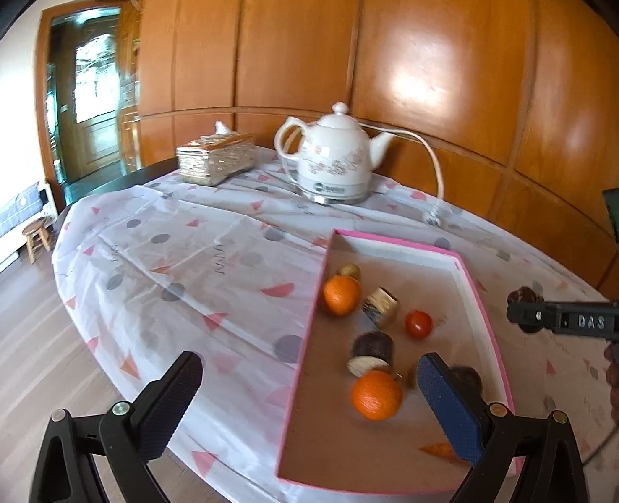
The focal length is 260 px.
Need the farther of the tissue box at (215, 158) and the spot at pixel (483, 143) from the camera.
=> My answer is the tissue box at (215, 158).
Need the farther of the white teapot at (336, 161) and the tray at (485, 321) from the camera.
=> My answer is the white teapot.
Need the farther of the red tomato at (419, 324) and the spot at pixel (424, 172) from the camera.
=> My answer is the spot at pixel (424, 172).
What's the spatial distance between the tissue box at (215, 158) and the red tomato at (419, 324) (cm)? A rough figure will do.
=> The distance is about 51 cm.
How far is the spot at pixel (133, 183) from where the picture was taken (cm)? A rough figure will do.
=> Its depth is about 58 cm.
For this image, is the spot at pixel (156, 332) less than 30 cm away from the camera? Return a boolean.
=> True
